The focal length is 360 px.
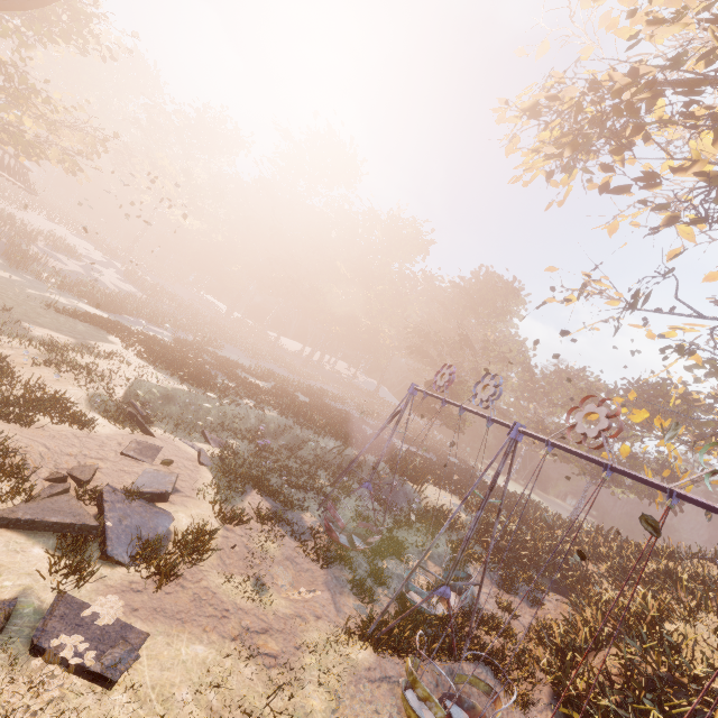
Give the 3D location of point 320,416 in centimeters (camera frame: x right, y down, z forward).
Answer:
(-320, 478, 2969)

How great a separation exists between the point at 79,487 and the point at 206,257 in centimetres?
6279

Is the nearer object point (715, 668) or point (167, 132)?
point (715, 668)

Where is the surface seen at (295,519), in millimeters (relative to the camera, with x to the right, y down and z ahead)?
(-2235, 5676, 12656)

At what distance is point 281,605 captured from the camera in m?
8.42

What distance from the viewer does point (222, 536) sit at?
9766mm

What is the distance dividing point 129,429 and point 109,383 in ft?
9.07

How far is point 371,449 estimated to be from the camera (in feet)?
80.0

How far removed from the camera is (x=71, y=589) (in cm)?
616

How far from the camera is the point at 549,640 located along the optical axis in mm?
11703

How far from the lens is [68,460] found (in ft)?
32.3

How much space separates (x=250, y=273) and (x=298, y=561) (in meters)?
56.5

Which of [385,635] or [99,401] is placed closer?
[385,635]

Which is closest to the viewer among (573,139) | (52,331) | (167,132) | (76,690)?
(76,690)

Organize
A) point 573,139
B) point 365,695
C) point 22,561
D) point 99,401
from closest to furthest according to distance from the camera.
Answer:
point 22,561 → point 365,695 → point 99,401 → point 573,139

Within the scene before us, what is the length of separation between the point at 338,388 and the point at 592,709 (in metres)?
60.4

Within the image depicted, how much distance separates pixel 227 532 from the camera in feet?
33.0

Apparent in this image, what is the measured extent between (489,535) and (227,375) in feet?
67.7

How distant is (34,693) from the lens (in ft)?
15.2

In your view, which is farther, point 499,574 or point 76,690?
point 499,574

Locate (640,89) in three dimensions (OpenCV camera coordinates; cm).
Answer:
(971, -932, 1241)

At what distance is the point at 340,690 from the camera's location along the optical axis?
6.91m

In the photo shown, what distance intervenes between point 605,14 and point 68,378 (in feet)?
83.8
